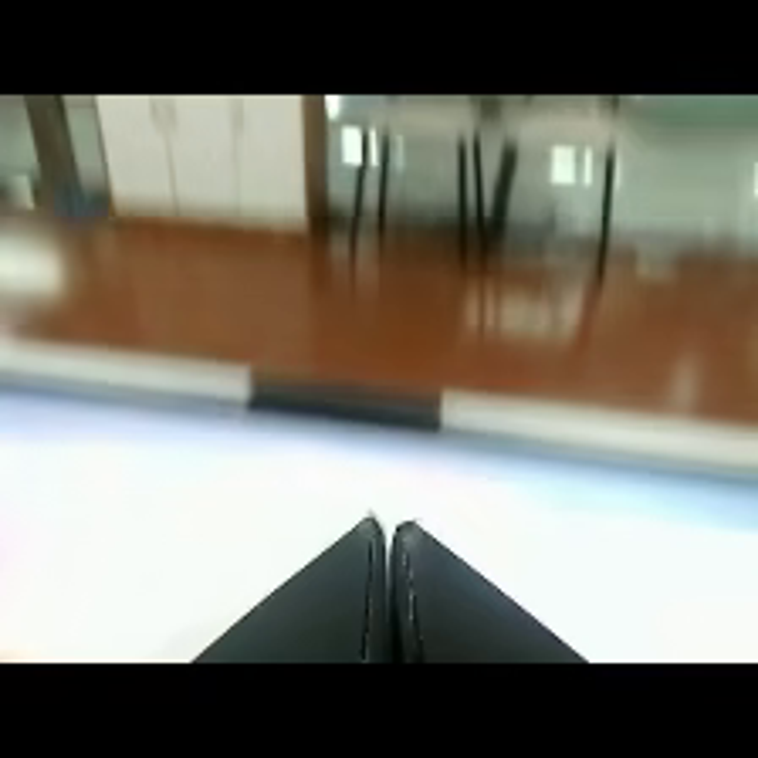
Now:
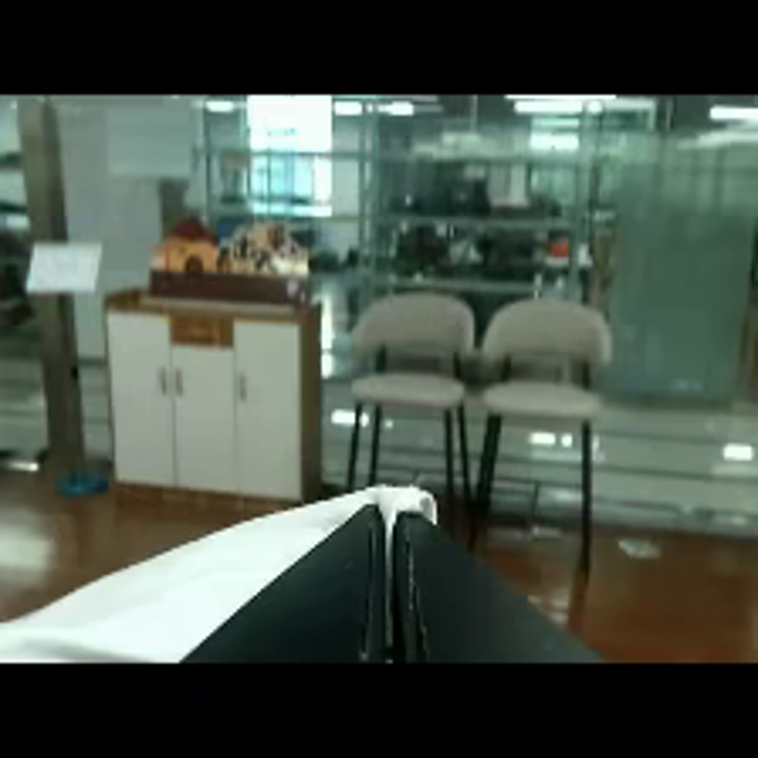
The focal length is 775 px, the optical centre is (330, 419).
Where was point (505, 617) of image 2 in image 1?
on the gripper
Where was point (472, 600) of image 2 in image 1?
on the gripper
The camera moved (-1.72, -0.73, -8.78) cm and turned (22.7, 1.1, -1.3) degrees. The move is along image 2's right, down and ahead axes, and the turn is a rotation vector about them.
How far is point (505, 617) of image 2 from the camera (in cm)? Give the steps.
In image 1: it moves with the camera, so can't triangulate
Estimated depth ≈ 11.5 cm
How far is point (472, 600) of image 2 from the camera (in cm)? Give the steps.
In image 1: it moves with the camera, so can't triangulate
Estimated depth ≈ 12.3 cm
